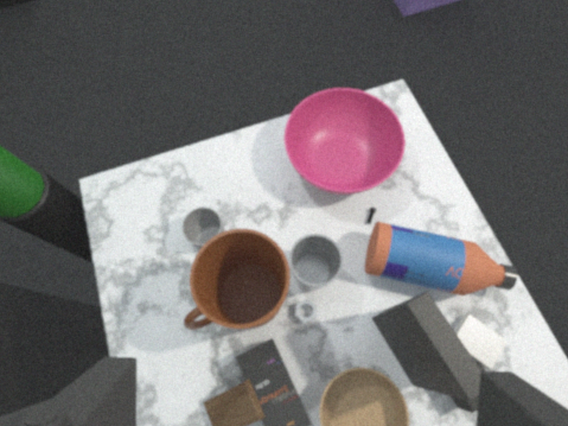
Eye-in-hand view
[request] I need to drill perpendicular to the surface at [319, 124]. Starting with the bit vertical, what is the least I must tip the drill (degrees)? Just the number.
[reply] 46
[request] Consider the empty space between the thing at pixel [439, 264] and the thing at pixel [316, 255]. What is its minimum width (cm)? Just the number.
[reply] 3.6
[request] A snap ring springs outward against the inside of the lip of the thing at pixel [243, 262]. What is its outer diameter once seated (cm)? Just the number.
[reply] 9.2
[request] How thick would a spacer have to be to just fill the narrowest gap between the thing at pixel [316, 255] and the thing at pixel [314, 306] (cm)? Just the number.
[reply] 1.2
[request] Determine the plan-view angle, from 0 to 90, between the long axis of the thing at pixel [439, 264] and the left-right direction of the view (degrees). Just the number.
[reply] 13
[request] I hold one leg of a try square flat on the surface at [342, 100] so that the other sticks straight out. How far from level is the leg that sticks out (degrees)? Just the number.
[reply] 20
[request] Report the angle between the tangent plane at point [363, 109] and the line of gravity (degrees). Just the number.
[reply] 26
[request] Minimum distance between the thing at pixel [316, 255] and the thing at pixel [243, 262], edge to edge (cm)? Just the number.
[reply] 0.9
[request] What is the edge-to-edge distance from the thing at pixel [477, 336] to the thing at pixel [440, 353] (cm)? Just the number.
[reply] 4.2
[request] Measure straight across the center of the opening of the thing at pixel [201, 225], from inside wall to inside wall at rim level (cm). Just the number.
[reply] 4.8
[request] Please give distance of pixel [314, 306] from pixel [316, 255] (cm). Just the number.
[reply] 6.9
